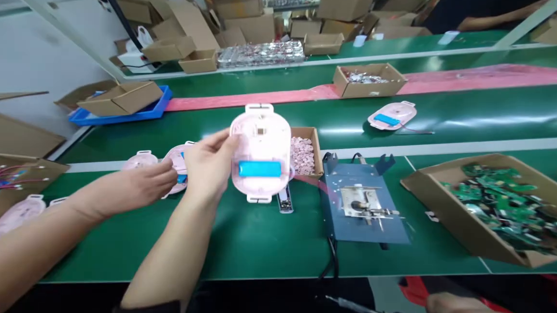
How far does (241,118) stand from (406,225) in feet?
1.410

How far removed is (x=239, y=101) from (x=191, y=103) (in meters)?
0.197

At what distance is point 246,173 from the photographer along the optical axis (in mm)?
242

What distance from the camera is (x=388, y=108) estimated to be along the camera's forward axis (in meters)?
0.534

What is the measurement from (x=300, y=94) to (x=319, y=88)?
0.299ft

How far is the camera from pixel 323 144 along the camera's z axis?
1508 millimetres

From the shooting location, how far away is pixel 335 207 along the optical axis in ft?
0.941

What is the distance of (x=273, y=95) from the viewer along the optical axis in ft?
1.947

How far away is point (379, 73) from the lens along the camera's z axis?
62.5 cm

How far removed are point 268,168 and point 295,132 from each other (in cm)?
24.6

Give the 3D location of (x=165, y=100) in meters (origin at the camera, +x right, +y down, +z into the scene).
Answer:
(-0.463, -0.304, 0.584)

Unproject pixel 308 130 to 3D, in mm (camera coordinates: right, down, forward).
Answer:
(85, -100, 435)

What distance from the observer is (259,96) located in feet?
1.923

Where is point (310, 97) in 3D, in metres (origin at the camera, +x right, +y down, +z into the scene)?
(0.124, -0.312, 0.596)

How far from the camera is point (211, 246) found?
1.116ft

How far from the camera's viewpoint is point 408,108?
1.691 feet
